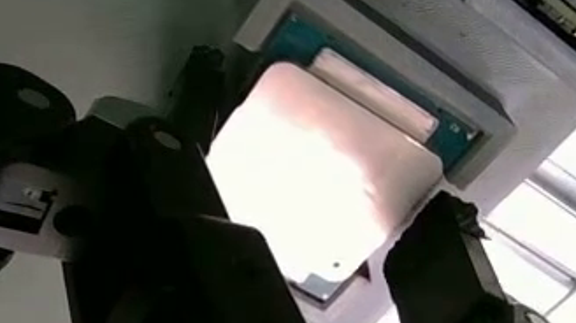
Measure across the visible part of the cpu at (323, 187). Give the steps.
Real size ≈ 4.3 cm
Opposite edges: (232, 117), (389, 238)
Size in the image = √((389 − 232)² + (238 − 117)²) = 198 px
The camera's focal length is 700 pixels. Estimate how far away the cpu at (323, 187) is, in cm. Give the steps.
Distance = focal length × real size / size in the image = 700 × 4.3 / 198 = 15.2 cm
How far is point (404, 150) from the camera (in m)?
0.140
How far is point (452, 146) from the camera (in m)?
0.144
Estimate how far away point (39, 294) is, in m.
0.181
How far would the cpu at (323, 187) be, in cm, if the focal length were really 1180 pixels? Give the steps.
Distance = focal length × real size / size in the image = 1180 × 4.3 / 198 = 25.6 cm
